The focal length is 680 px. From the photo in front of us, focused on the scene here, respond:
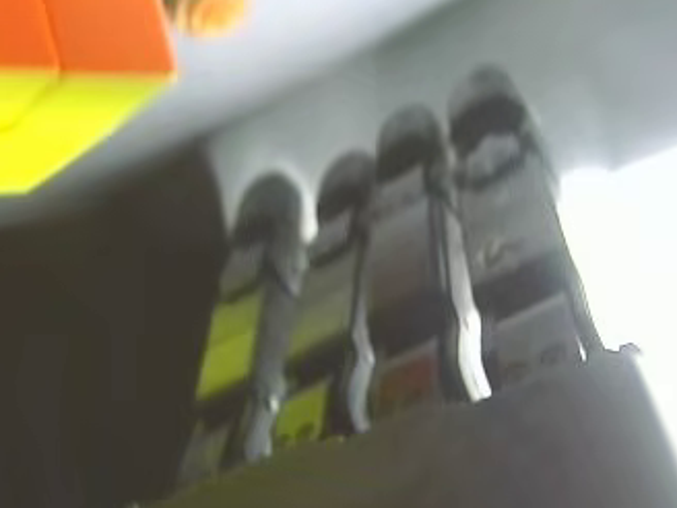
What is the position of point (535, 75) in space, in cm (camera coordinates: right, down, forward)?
(12.0, -10.8, 44.2)

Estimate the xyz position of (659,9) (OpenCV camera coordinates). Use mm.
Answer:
(173, -131, 399)

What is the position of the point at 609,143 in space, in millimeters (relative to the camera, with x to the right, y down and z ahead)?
(159, -64, 424)

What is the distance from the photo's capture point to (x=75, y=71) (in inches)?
5.82

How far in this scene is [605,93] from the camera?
1.384 ft

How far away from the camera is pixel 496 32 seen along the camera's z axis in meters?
0.45

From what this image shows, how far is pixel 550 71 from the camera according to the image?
0.44m

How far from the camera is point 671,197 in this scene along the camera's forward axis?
1.342ft

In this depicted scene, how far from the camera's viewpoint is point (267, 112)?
0.57 m

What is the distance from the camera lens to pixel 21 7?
142mm

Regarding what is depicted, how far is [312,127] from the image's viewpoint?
1.805 feet

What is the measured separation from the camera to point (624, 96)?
416 mm
